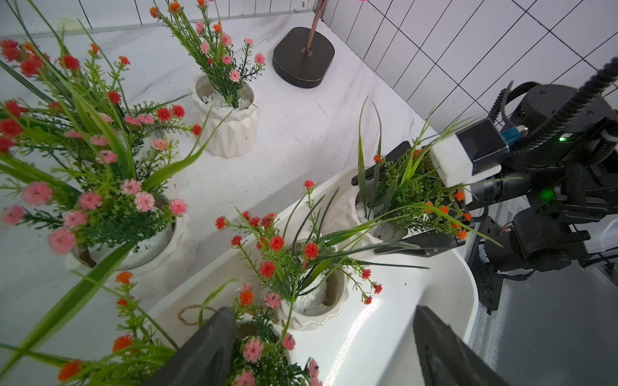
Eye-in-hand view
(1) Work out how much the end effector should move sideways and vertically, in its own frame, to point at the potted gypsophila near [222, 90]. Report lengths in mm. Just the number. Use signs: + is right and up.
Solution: (-121, 74)
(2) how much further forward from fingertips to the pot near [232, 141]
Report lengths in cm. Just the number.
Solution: 24
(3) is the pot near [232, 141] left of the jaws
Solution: yep
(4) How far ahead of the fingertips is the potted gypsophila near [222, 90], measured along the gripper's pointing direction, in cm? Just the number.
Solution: 24
